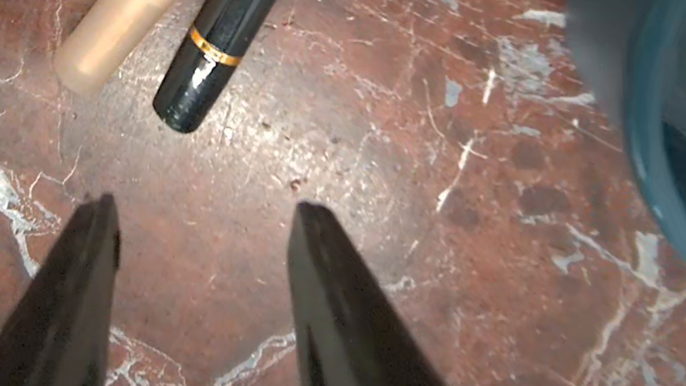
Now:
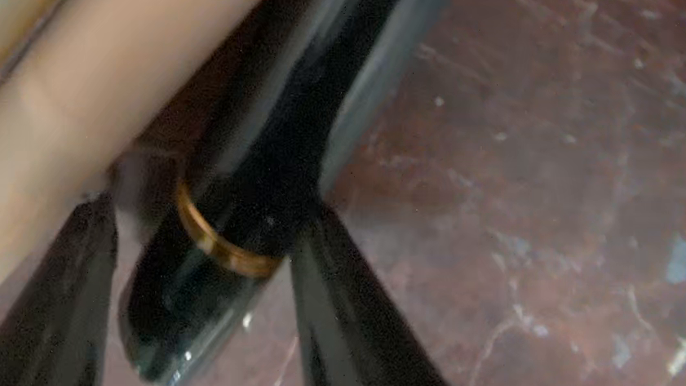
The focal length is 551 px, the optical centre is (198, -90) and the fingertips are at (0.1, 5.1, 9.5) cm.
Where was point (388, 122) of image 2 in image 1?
[296, 10]
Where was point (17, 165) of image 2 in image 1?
[123, 9]
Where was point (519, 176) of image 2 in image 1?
[362, 42]
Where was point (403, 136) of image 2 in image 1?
[304, 19]
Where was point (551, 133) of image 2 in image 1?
[374, 16]
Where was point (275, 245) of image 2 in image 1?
[236, 51]
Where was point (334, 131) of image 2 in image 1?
out of view
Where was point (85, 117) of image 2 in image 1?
out of view
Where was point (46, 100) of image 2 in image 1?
out of view
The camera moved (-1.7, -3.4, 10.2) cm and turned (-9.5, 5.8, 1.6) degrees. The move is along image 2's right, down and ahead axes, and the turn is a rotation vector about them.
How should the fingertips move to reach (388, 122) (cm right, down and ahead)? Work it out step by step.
Same point in image 1: (296, 10)
Lens distortion: small
With the camera's turn undone = (296, 10) rotated by (9.5, -5.8, -1.6) degrees = (240, -85)
Disparity in y = -85 - 122 = -207 px
Pixels from centre = -85 - (-90) = 5 px
Depth = (focal length · move down - pixels from centre · move ahead) / disparity = (551 · (-3.4) - 5 · 10.2) / (-207) = (-1873.4 - 51) / (-207) = -1924.4 / (-207) = 9.3 cm
Right of the camera ≈ 3.2 cm
Down from the camera ≈ 3.3 cm
From the fingertips = (right, down, depth) - fingertips = (3.2, 3.3, 9.3) - (0.1, 5.1, 9.5) = (3.1, -1.8, -0.2) cm
Between the fingers? maybe
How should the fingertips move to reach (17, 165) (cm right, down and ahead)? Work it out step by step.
Same point in image 1: (123, 9)
Lens distortion: small
With the camera's turn undone = (123, 9) rotated by (9.5, -5.8, -1.6) degrees = (68, -80)
Disparity in y = -80 - 165 = -245 px
Pixels from centre = -80 - (-90) = 10 px
Depth = (focal length · move down - pixels from centre · move ahead) / disparity = (551 · (-3.4) - 10 · 10.2) / (-245) = (-1873.4 - 102) / (-245) = -1975.4 / (-245) = 8.1 cm
Right of the camera ≈ -2.6 cm
Down from the camera ≈ 3.5 cm
From the fingertips = (right, down, depth) - fingertips = (-2.6, 3.5, 8.1) - (0.1, 5.1, 9.5) = (-2.7, -1.6, -1.4) cm
Between the fingers? no
